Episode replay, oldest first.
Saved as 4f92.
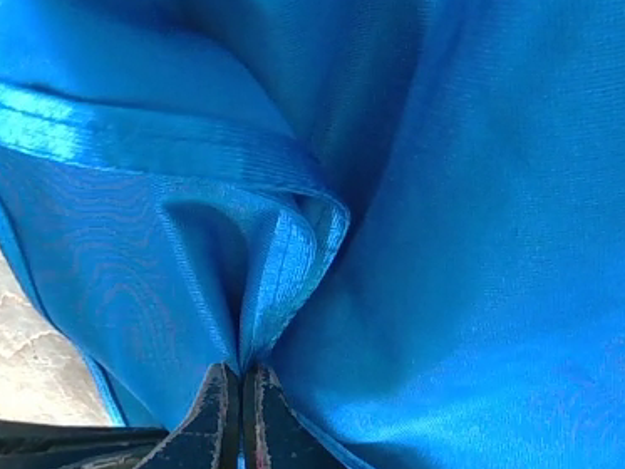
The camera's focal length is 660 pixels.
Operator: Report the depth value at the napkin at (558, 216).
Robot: approximately 5 in
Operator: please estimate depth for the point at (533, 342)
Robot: approximately 5 in
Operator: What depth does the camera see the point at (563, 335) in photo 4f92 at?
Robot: approximately 5 in
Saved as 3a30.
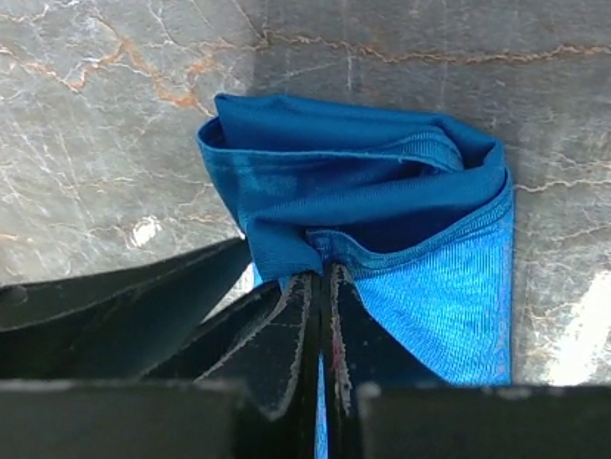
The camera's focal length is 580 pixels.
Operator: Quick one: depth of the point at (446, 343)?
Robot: approximately 6 in
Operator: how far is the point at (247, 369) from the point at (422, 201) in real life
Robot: approximately 3 in
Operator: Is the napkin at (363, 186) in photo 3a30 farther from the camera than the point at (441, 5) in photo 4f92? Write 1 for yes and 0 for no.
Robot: 1
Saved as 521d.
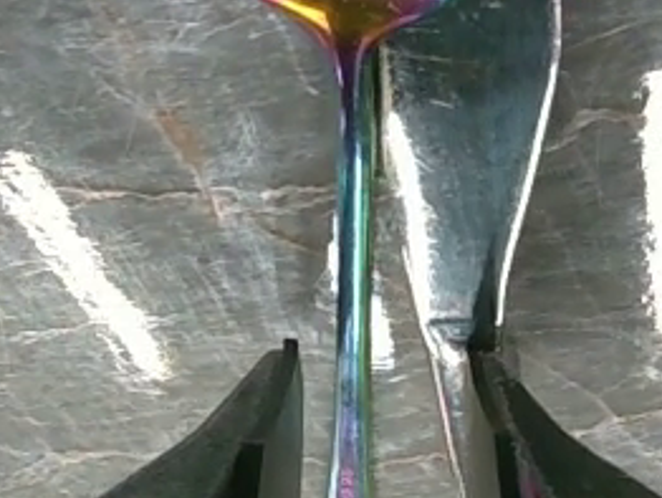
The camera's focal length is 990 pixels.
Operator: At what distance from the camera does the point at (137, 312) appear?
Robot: approximately 6 in
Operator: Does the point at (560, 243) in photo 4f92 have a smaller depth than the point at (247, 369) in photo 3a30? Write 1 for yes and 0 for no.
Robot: 0
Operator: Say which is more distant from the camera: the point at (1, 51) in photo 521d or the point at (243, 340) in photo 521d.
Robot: the point at (243, 340) in photo 521d
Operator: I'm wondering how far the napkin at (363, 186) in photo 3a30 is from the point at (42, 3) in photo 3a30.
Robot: approximately 5 in
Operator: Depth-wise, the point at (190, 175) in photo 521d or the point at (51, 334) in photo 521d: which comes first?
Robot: the point at (190, 175) in photo 521d
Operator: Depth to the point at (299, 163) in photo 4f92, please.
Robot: approximately 5 in
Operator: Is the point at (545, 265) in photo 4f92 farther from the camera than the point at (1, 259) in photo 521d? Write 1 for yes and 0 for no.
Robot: 0
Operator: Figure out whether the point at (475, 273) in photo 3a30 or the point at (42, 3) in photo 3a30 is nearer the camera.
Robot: the point at (475, 273) in photo 3a30
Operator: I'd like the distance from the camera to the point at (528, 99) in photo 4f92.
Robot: approximately 4 in
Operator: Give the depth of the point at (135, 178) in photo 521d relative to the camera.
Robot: approximately 5 in
